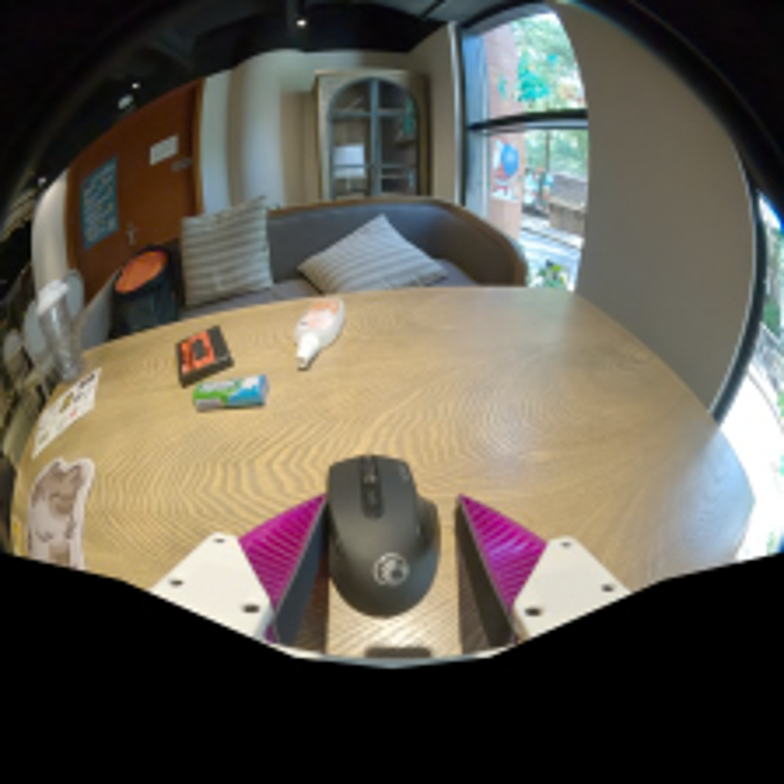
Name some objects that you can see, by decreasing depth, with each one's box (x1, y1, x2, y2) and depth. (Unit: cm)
1. gray sofa: [80, 196, 528, 350], 119.4 cm
2. striped pillow: [298, 217, 444, 294], 109.8 cm
3. striped pillow: [182, 196, 273, 308], 106.3 cm
4. white plastic bottle: [294, 298, 346, 371], 39.6 cm
5. black orange box: [175, 326, 234, 388], 35.3 cm
6. blue green tube package: [192, 374, 270, 413], 28.8 cm

